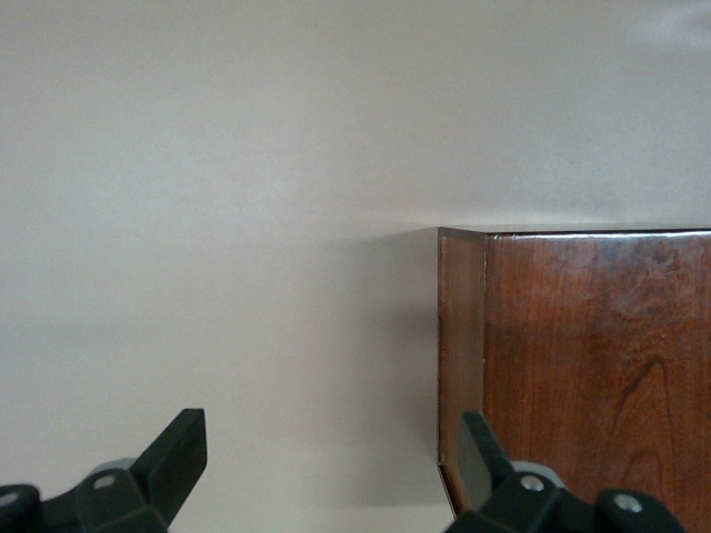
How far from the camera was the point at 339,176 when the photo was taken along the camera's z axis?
1.896ft

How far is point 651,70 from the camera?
0.564 meters

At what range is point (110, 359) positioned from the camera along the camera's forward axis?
604 millimetres

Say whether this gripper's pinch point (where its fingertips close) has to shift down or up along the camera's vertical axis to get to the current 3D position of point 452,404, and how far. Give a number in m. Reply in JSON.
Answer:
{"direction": "down", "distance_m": 0.099}

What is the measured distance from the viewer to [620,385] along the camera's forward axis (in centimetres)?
39.2

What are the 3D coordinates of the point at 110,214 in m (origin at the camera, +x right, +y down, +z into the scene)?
(-0.338, -0.077, 0.582)

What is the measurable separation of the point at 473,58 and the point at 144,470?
59.5 centimetres

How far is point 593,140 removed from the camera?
57.4cm

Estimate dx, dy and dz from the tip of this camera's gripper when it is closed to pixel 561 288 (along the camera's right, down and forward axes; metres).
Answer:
(0.190, -0.047, 0.216)

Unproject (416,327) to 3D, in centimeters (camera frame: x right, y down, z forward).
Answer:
(8.0, 7.8, 60.2)

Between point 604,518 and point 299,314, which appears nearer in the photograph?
point 604,518

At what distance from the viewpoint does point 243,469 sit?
624 millimetres

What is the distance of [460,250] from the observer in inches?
18.35

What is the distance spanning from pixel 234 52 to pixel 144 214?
0.810 feet

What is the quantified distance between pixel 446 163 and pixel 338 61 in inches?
7.67

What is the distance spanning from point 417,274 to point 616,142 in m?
0.321

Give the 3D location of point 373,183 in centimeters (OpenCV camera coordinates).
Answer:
(2.0, -11.8, 57.9)

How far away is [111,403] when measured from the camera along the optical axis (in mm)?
612

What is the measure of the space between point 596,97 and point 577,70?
0.043m

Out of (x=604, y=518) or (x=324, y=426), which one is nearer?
(x=604, y=518)

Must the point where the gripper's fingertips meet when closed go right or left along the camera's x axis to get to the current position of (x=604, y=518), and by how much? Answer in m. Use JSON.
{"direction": "right", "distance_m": 0.064}

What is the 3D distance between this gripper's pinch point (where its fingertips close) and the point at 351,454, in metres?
0.501

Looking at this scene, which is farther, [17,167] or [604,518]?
[17,167]

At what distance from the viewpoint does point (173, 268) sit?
1.938 ft

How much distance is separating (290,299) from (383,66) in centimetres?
33.5
